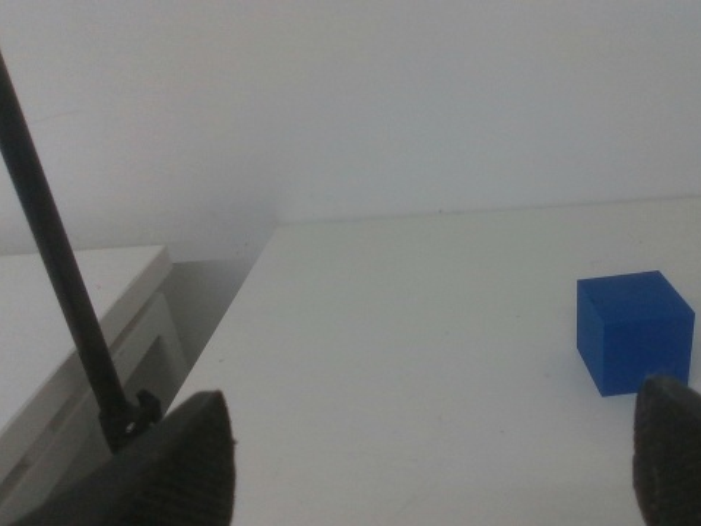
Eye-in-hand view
Q: Distance the end effector must still advance to draw level with the blue cube, in cm?
A: 22.6 cm
Q: Compute the lateral displacement of the thin black rod from the center of the fingertips. I need it in cm.
A: left: 24.4 cm
Q: Which way is the blue cube from the fingertips, left or right, and how far, in cm?
A: right: 11.6 cm
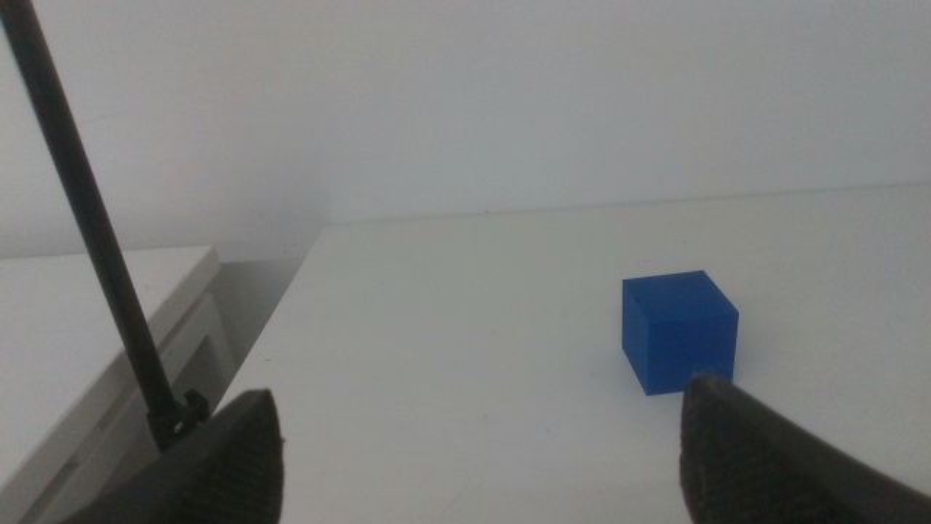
Q: Distance the end effector must still advance to draw level with the thin black rod at (95, 232), in cm?
A: 30.9 cm
Q: Compute the lateral displacement of the thin black rod at (95, 232) from the center of the fingertips. I need it in cm.
A: left: 24.4 cm
